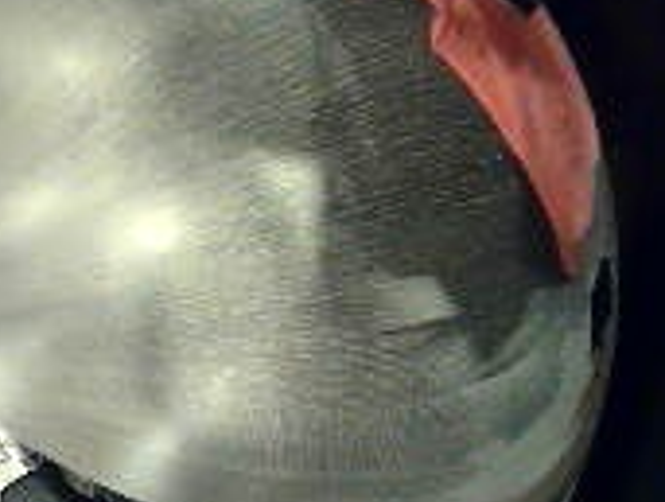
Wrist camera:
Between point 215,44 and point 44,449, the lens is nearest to point 215,44.
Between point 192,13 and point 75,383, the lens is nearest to point 192,13.
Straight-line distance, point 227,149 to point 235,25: 4.2 centimetres.
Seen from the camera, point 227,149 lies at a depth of 9.7 centimetres.
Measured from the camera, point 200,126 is 9.3 centimetres away.
